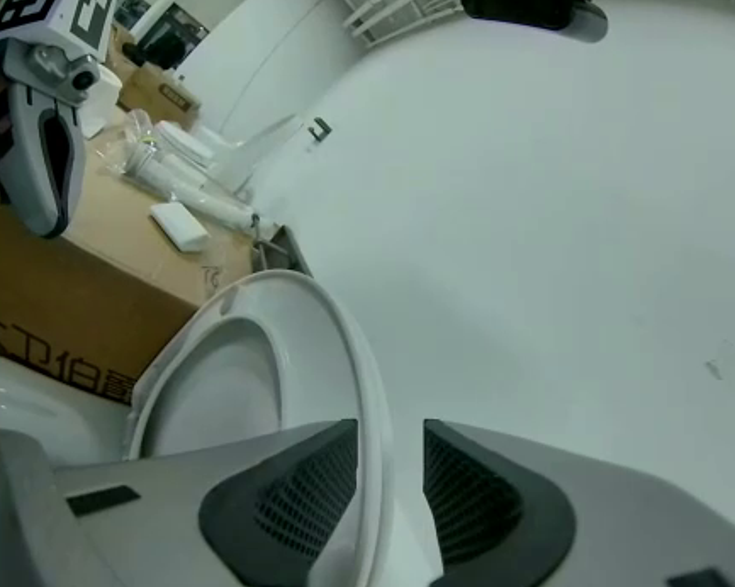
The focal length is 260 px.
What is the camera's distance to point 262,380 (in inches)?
6.68

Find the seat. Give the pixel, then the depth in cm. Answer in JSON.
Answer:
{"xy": [353, 367], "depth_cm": 14.5}

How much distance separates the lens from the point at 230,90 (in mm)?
2457

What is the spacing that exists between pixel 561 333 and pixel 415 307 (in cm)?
22.0

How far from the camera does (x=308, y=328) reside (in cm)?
17.8

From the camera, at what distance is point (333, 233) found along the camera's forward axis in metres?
0.714

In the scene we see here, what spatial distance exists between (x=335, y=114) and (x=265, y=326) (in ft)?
6.168

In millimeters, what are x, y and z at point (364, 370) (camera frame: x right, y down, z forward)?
(-2, 44, 141)

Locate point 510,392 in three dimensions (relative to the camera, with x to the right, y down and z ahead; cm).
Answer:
(16.8, 11.9, 26.5)

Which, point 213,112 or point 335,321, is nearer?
point 335,321

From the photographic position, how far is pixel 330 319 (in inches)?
6.77

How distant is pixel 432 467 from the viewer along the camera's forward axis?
93 mm

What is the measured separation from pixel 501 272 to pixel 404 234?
9.02 inches

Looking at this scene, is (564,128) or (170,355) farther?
(564,128)

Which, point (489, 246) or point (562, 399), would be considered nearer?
point (562, 399)

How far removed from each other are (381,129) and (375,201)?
1.519 feet

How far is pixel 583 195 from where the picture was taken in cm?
30.0

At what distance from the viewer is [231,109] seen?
258.2 centimetres
